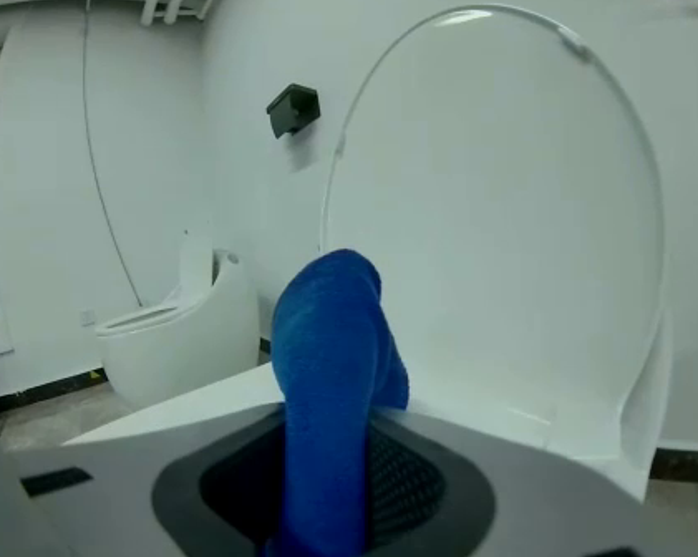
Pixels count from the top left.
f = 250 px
> For this image, determine the depth of the point at <285, 105>.
approx. 27.6 in
> I'd like the distance from the camera to the point at <266, 264>.
approx. 46.9 in
> Give me the depth of the point at <203, 239>.
approx. 35.4 in
> Looking at this photo, is the point at <198, 334> or the point at <141, 237> farther from where the picture was taken?
the point at <141, 237>
> What is the distance between the point at <281, 111> and the point at <198, 334>, measured point to point?
approx. 32.0 in
